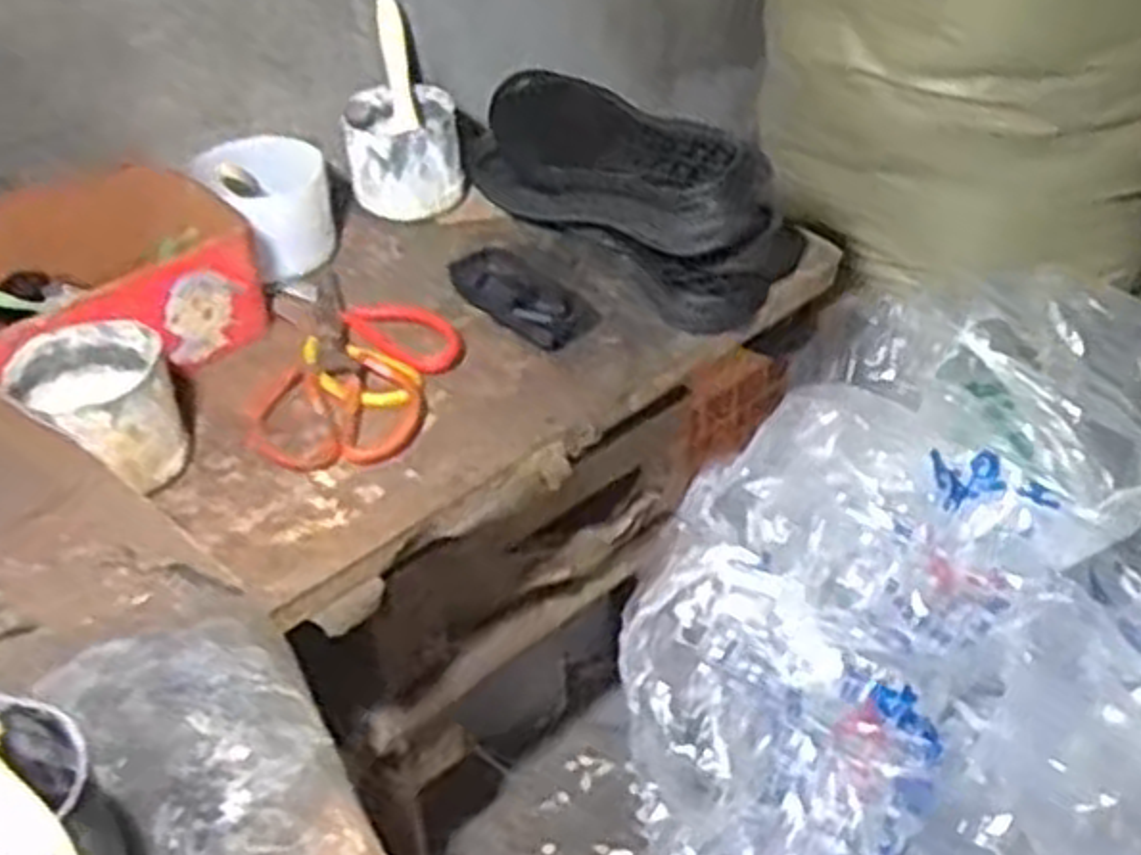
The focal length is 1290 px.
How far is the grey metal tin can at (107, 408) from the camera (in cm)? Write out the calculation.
Edge pixels: (19, 349), (186, 469)
Actual size ~ 12.3 cm
Apparent size = sqrt((186 - 19)**2 + (469 - 349)**2) = 206 px
Distance from the camera = focal length * actual size / apparent size = 1290 * 12.3 / 206 = 77.0 cm
